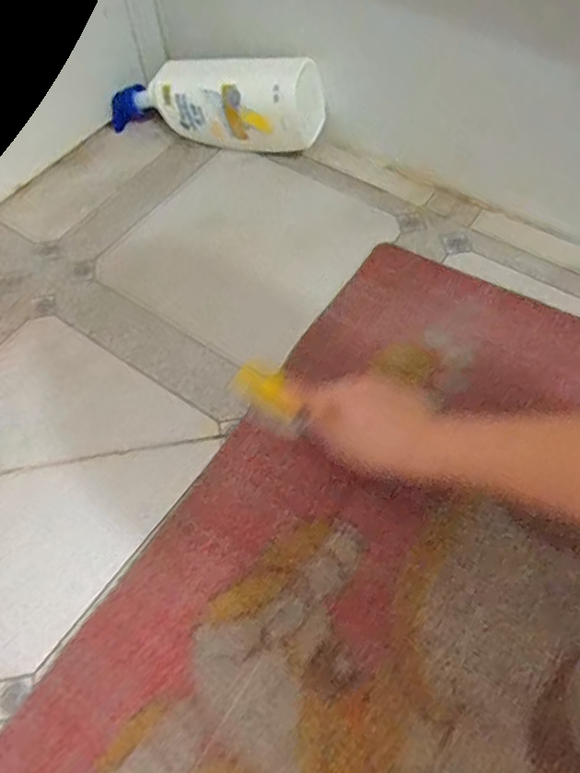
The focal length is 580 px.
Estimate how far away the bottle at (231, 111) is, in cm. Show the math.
Edges: (110, 108), (326, 104)
Physical size: about 24.4 cm
Size in pixels = sqrt((326 - 110)^2 + (108 - 104)^2) = 216 px
Distance = focal length * physical size / size in pixels = 580 * 24.4 / 216 = 65.5 cm
